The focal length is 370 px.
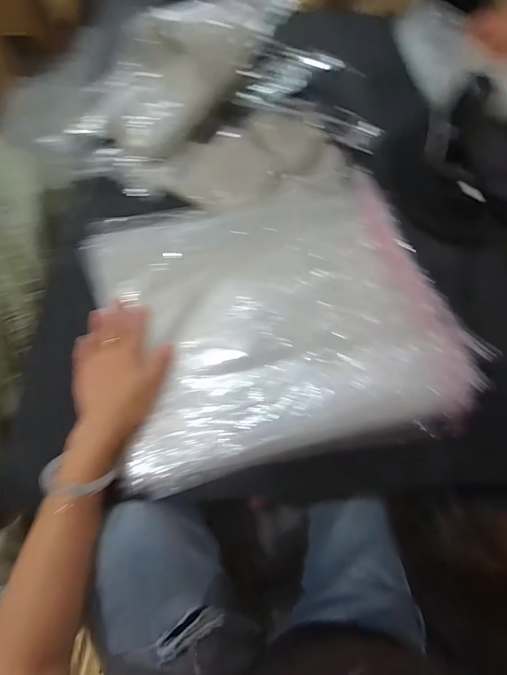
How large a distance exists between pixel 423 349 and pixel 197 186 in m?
0.381

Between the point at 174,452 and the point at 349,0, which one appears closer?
the point at 174,452

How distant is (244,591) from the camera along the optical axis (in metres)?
1.042

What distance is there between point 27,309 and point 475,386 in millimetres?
551

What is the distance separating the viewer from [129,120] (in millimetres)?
520

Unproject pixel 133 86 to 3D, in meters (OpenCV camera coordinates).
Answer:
(-0.184, -0.388, 0.565)

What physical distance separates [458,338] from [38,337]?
52.1 cm

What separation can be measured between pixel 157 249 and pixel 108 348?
13.7 cm

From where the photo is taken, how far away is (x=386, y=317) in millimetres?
449

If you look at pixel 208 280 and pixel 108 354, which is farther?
pixel 208 280

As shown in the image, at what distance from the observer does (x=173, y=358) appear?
1.425 feet

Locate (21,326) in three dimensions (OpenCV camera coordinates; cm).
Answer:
(-29.8, -1.4, 48.1)

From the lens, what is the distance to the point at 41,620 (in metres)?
0.317

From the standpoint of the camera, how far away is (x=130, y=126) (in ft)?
1.724

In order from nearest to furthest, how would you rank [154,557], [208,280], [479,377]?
[154,557] < [479,377] < [208,280]

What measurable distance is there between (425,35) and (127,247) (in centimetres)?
79.8

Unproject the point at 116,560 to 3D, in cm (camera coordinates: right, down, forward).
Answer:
(-12.7, 20.7, 35.1)

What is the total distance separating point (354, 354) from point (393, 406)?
0.071 m

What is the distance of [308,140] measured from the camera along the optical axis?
59.4cm

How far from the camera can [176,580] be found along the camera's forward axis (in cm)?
37.5

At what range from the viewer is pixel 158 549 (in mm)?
363

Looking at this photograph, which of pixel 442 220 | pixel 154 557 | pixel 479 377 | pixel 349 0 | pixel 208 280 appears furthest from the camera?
pixel 349 0
